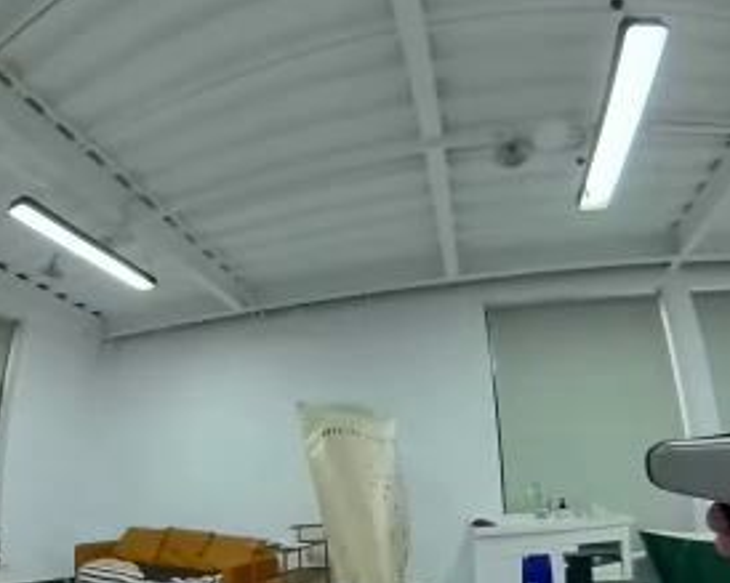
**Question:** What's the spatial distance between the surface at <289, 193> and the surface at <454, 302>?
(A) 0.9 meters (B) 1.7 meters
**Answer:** (B) 1.7 meters

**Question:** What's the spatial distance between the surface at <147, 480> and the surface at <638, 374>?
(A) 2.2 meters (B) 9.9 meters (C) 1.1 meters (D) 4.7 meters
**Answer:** (D) 4.7 meters

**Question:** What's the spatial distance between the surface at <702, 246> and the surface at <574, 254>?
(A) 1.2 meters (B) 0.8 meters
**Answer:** (A) 1.2 meters

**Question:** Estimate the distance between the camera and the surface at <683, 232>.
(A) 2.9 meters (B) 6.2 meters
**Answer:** (A) 2.9 meters

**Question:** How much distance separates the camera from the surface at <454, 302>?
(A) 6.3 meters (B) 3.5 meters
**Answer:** (B) 3.5 meters

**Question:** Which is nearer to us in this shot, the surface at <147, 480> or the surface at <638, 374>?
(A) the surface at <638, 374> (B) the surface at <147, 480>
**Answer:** (A) the surface at <638, 374>

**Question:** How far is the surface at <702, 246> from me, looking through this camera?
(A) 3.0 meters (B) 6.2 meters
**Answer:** (A) 3.0 meters

